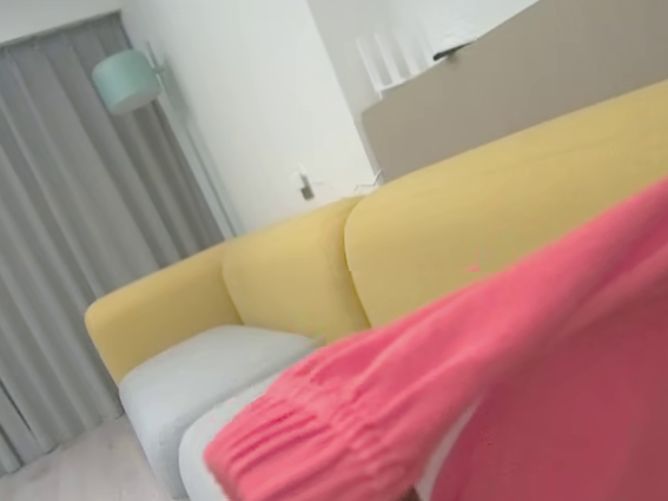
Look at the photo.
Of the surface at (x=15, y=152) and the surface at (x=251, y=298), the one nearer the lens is the surface at (x=251, y=298).
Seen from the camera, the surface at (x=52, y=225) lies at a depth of 3.14 meters.
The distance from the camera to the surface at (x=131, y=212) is 3.32 meters.
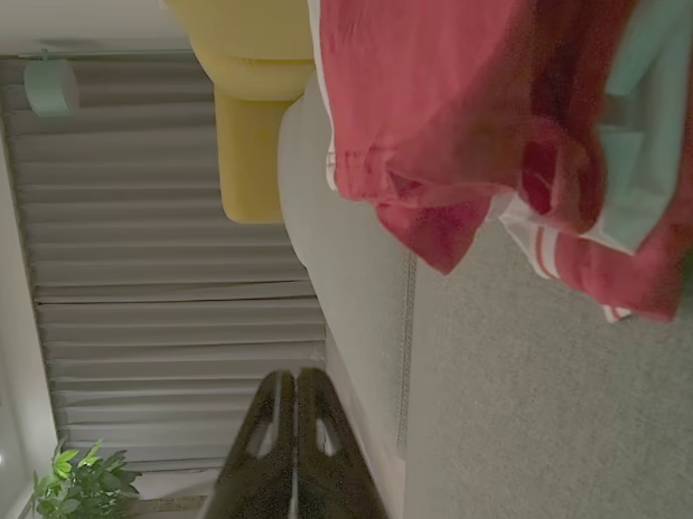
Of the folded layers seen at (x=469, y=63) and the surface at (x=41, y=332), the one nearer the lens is the folded layers seen at (x=469, y=63).
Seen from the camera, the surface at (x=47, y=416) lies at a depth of 3.71 meters.
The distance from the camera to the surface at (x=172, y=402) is 3.88 meters.
